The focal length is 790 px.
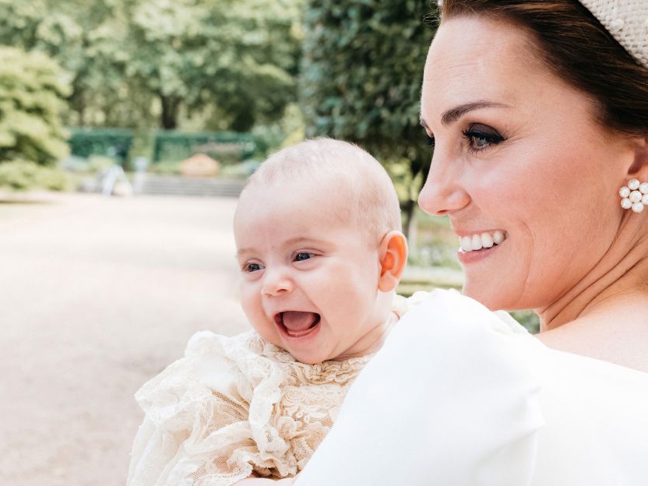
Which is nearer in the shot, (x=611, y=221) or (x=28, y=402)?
(x=611, y=221)

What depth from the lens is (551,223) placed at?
1431 mm

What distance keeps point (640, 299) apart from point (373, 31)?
5.73m

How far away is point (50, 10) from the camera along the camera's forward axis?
35.1 metres

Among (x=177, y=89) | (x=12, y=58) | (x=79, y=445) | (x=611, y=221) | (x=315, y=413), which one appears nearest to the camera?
(x=611, y=221)

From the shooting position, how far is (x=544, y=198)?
4.64ft

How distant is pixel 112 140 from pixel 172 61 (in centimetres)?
480

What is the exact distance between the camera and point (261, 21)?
3467cm

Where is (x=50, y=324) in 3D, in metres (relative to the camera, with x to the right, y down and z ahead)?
(-2.84, 0.84, 8.23)

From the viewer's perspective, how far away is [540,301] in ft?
5.19

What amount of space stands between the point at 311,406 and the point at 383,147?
20.2 ft

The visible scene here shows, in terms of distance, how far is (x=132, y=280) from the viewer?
1091 centimetres

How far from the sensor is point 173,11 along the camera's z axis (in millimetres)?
35492

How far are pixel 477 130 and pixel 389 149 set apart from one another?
21.1 feet

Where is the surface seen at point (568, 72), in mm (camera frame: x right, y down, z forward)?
(420, -293, 1369)

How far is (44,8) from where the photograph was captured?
35.1m

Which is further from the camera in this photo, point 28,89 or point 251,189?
point 28,89

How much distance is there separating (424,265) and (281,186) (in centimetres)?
808

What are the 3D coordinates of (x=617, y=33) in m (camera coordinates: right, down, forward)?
(0.51, -0.36, 1.38)

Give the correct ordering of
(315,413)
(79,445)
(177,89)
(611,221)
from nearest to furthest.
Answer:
(611,221) → (315,413) → (79,445) → (177,89)

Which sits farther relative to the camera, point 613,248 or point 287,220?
point 287,220

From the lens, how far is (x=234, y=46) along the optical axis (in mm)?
35727

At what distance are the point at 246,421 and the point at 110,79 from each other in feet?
121
